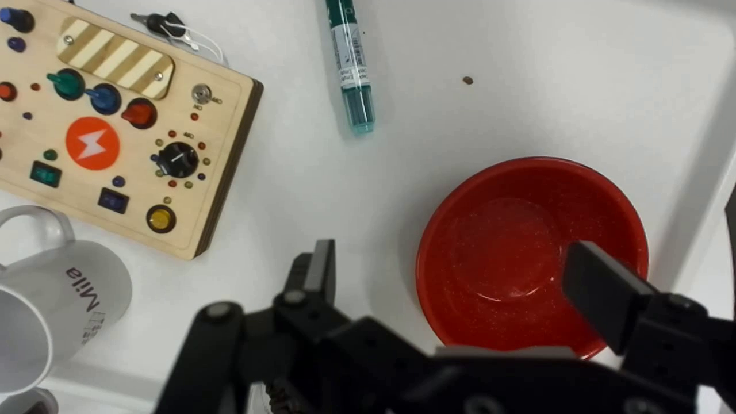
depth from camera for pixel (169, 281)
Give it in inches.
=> Somewhere near 14.3 inches.
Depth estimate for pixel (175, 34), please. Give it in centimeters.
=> Roughly 32.9 centimeters from the viewpoint.
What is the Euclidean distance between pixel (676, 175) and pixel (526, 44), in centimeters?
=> It comes to 15.8 centimeters.
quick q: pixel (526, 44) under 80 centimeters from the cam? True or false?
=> true
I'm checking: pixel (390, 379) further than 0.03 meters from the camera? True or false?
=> true
